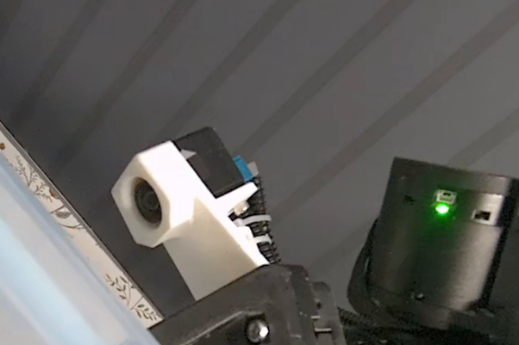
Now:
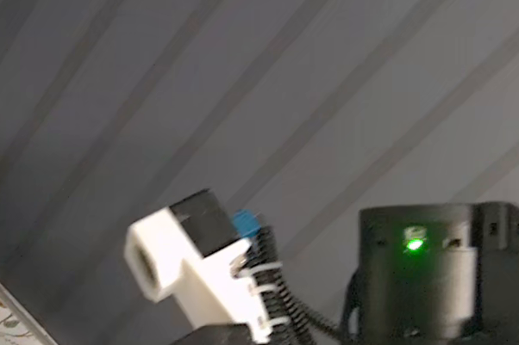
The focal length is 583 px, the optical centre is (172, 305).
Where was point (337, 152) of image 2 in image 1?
[411, 45]
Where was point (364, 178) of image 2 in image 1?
[437, 74]
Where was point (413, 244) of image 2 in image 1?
moved
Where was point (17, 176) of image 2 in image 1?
[73, 67]
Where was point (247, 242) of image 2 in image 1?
moved
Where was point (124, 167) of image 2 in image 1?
[184, 58]
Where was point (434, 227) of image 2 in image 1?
moved
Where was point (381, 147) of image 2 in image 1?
[459, 40]
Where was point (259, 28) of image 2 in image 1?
out of view
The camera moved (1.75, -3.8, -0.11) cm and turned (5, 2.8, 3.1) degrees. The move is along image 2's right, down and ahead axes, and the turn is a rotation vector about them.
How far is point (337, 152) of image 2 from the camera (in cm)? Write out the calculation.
In image 1: (411, 45)
Lens distortion: small, but non-square pixels can throw off triangulation
Estimated depth ≈ 44.1 cm
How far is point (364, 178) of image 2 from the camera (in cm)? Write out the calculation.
In image 1: (437, 74)
Lens distortion: small, but non-square pixels can throw off triangulation
Estimated depth ≈ 44.2 cm
